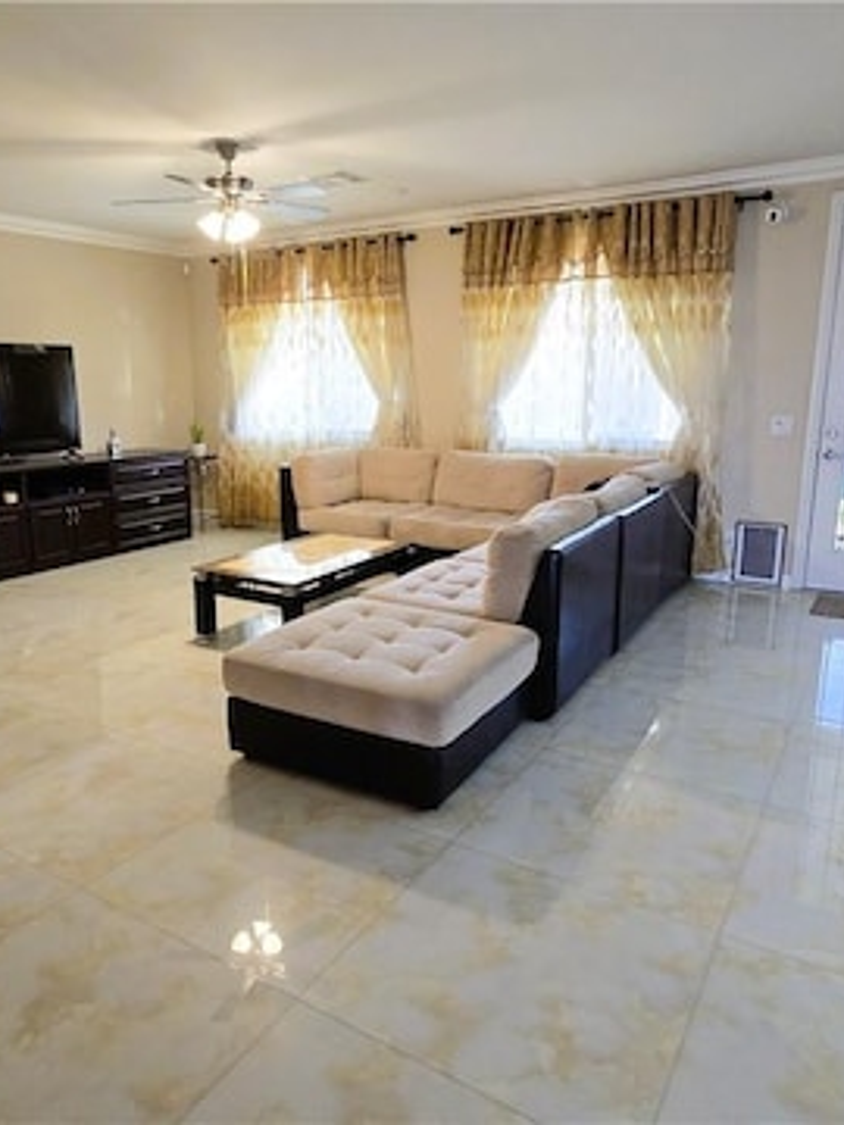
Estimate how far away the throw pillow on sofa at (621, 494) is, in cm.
423.0
